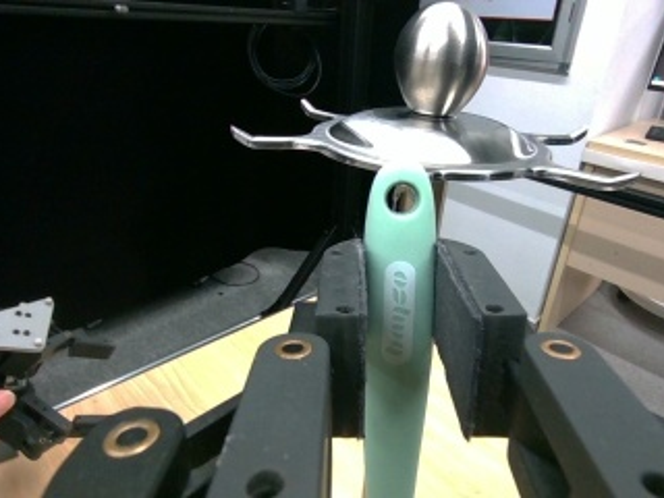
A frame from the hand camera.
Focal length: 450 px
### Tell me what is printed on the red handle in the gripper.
The handle is green, not red.

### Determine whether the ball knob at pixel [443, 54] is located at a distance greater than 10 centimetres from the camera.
Yes

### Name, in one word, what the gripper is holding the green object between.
Jaws

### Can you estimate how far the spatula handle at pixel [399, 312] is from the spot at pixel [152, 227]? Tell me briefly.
I'd say 163 centimetres.

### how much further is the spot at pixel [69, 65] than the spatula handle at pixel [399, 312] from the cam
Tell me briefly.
114 centimetres more distance.

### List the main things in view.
A black gripper, a light green handle, a shiny metal rack with an egg-shaped knob and prongs, a wooden tabletop, a coiled cable, and a desk in the background are in view.

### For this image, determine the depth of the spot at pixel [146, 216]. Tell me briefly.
Estimated at 157 centimetres.

